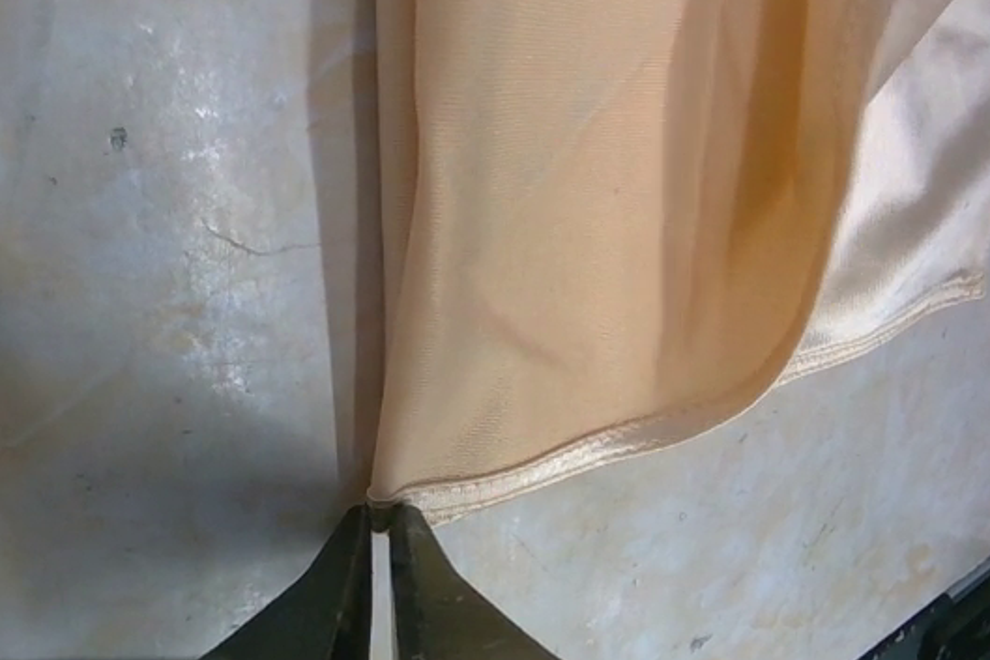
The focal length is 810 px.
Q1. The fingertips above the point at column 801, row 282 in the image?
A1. No.

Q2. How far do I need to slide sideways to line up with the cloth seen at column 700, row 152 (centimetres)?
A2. 6.7cm right.

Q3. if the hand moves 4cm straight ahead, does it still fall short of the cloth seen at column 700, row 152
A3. Yes.

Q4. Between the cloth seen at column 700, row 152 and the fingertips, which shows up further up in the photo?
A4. The cloth seen at column 700, row 152.

